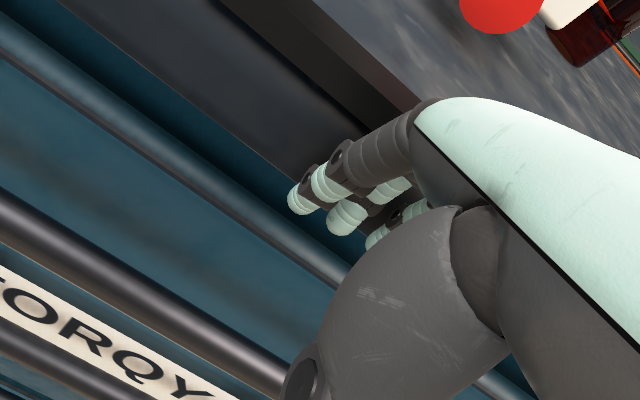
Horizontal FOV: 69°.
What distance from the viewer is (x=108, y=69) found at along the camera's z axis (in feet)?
0.79

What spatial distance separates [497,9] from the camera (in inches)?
11.80

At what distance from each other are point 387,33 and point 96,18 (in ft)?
0.47

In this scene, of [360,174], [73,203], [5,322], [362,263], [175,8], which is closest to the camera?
[362,263]

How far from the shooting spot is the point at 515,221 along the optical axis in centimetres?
6.9

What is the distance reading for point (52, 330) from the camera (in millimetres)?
377

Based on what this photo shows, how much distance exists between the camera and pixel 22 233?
0.22m

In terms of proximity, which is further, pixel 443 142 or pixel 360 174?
pixel 360 174

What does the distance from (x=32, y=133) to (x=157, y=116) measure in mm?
63

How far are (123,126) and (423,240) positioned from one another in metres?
0.20

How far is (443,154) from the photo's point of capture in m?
0.10

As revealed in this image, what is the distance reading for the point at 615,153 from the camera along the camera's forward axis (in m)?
0.07

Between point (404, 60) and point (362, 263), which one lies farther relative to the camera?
point (404, 60)

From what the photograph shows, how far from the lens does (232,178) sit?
0.893ft

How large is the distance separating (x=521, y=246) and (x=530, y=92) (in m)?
0.35

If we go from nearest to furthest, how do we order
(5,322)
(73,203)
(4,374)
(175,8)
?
(175,8)
(73,203)
(5,322)
(4,374)

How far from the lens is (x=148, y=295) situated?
240 millimetres

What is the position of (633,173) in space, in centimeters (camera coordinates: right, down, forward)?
(4.3, -0.4, 6.5)

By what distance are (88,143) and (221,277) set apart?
10.9 cm

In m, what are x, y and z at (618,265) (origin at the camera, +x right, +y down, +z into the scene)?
(0.034, 0.008, 0.054)

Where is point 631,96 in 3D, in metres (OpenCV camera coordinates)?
(0.497, -0.165, 0.746)

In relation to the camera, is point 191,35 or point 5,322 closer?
point 191,35

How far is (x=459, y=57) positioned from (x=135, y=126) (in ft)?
0.68
